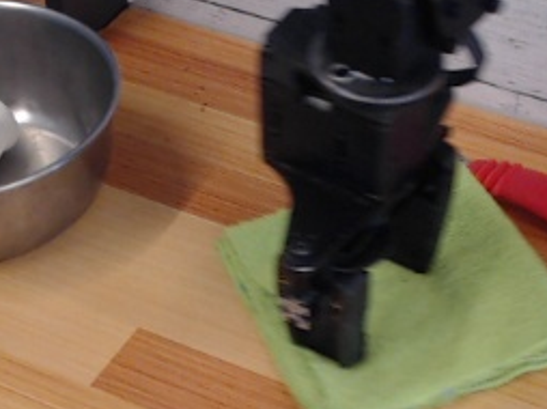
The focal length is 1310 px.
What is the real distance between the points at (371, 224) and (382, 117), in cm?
5.3
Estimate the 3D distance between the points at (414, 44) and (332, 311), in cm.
9.2
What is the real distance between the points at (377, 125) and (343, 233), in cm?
3.5
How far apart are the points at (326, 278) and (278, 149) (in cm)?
4.6
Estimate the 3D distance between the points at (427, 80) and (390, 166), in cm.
3.4
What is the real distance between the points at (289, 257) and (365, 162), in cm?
3.9
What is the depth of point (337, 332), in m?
0.431
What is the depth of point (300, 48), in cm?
39.9
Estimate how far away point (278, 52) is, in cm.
39.8
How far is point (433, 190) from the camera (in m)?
0.459
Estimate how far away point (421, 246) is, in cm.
48.1
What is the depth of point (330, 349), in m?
0.451
